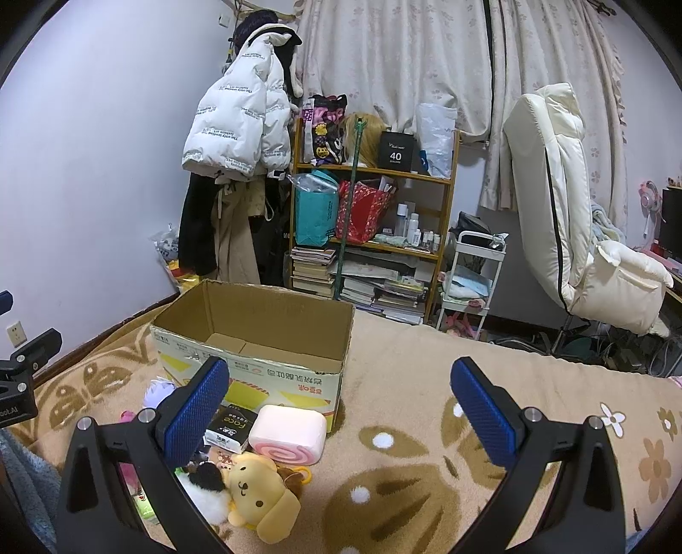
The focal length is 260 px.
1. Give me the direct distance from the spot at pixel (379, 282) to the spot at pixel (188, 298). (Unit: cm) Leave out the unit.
101.9
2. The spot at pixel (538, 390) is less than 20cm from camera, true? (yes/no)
No
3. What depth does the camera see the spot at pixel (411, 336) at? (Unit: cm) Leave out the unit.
49.7
